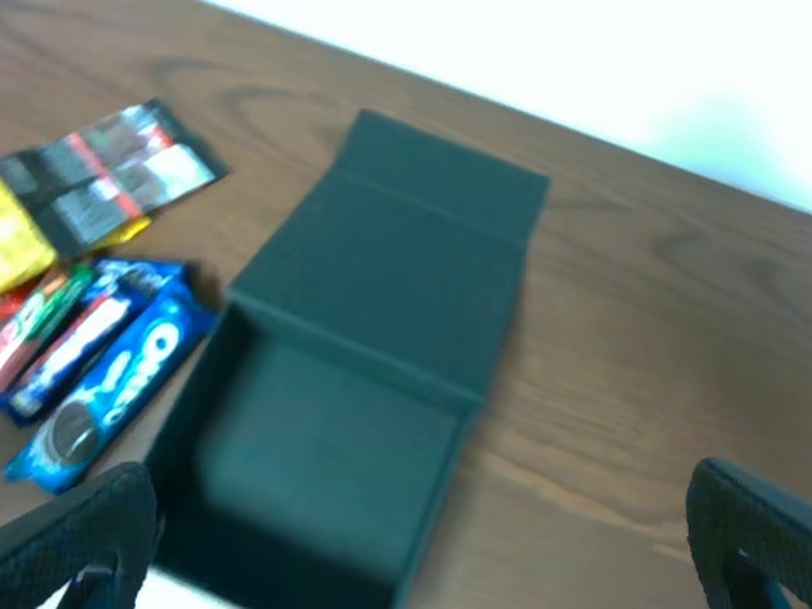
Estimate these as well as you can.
Q: Suppose someone pokes the Oreo packet at <115, 389> so it slides left in the picture; does it go toward the centre or away from the centre of the frame?
A: Away from the centre
Q: Scanning the photo from top to bottom, do you reach the black foil packet at <97, 178> after the Oreo packet at <115, 389>?
A: No
Q: After rotating the image 180 degrees, would the Oreo packet at <115, 389> be shown higher than the black foil packet at <97, 178>?
A: Yes
